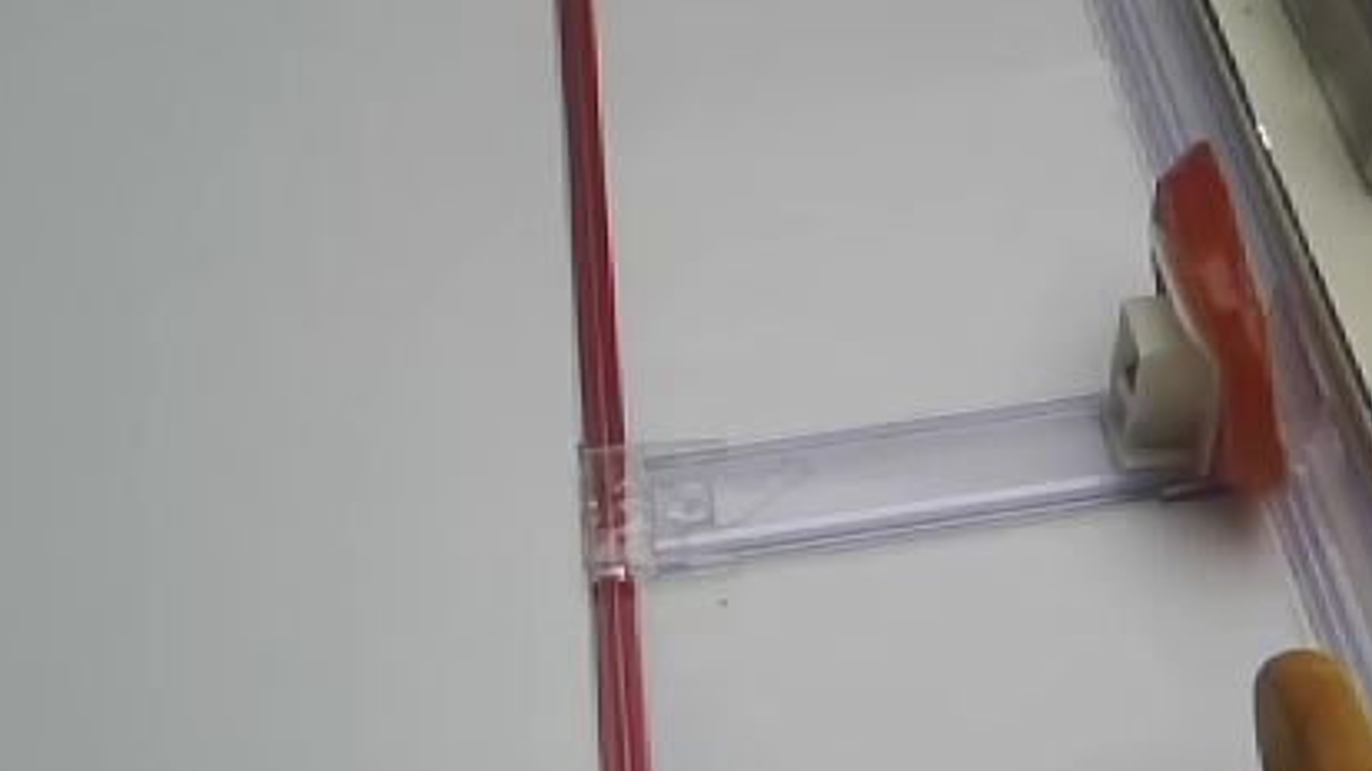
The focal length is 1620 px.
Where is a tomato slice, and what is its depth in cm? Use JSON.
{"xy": [1200, 247], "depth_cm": 36.3}
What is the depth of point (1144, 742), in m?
0.365
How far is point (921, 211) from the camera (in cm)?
45.9
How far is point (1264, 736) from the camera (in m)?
0.296
